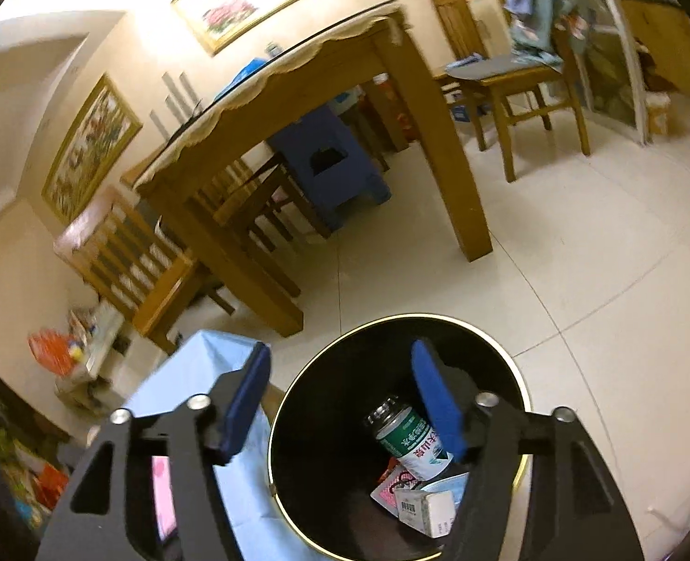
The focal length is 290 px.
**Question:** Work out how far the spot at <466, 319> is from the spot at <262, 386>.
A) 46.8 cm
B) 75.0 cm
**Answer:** B

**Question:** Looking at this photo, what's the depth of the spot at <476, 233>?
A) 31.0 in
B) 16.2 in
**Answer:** A

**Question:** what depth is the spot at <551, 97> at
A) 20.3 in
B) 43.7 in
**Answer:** B

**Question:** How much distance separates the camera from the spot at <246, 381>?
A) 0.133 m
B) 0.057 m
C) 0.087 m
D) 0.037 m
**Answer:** C

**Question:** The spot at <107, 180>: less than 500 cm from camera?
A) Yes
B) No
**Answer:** A

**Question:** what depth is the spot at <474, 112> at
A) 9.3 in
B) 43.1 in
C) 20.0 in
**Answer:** B

